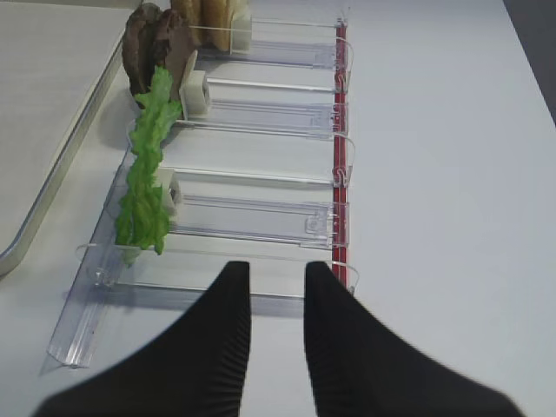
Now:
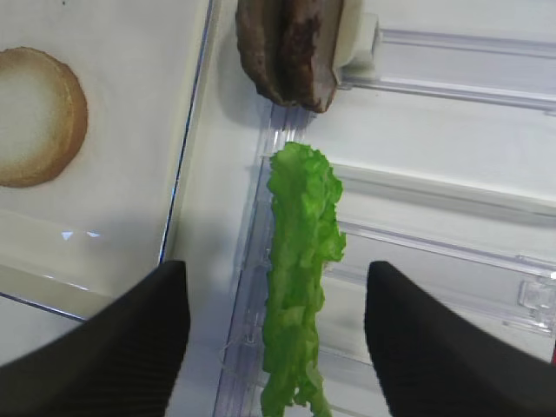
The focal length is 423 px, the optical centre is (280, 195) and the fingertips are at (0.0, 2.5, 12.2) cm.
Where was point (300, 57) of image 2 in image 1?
[158, 55]
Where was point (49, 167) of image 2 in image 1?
out of view
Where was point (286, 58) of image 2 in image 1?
[150, 58]
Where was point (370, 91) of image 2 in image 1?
[205, 131]
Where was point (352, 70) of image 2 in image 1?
[193, 114]
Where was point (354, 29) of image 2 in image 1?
[188, 74]
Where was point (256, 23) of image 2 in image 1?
[135, 37]
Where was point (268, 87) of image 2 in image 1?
[137, 77]
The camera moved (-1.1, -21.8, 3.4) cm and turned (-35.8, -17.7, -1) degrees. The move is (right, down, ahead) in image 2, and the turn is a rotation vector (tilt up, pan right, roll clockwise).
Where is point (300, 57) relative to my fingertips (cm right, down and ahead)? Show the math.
Same point in image 1: (158, 55)
Lens distortion: small
Corrected for the turn = (158, 55) rotated by (35.8, 17.7, 1) degrees = (273, -368)
Disparity in y = -368 − 57 = -425 px
Pixels from centre = -368 − 195 = -563 px
Depth = (focal length × move down − pixels from centre × move ahead) ÷ disparity = (423 × (-21.8) − (-563) × 3.4) ÷ (-425) = (-9221.4 − (-1914.2)) ÷ (-425) = -7307.2 ÷ (-425) = 17.2 cm
Right of the camera = (x − centre x) × depth ÷ focal length = (300 − 280) × 17.2 ÷ 423 = 0.8 cm
Down from the camera = (y − centre y) × depth ÷ focal length = (57 − 195) × 17.2 ÷ 423 = -5.6 cm
Offset = (right, down, depth) − fingertips = (0.8, -5.6, 17.2) − (0.0, 2.5, 12.2) = (0.8, -8.1, 5.0) cm
Between the fingers? no
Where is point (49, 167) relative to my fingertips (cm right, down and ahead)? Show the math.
Same point in image 1: out of view, so can't triangulate
Depth ≈ 28.2 cm
Right of the camera = (x − centre x) × depth ÷ focal length = (49 − 280) × 28.2 ÷ 423 = -15.4 cm
Down from the camera = (y − centre y) × depth ÷ focal length = (167 − 195) × 28.2 ÷ 423 = -1.9 cm
Offset = (right, down, depth) − fingertips = (-15.4, -1.9, 28.2) − (0.0, 2.5, 12.2) = (-15.4, -4.4, 16.0) cm
Between the fingers? no
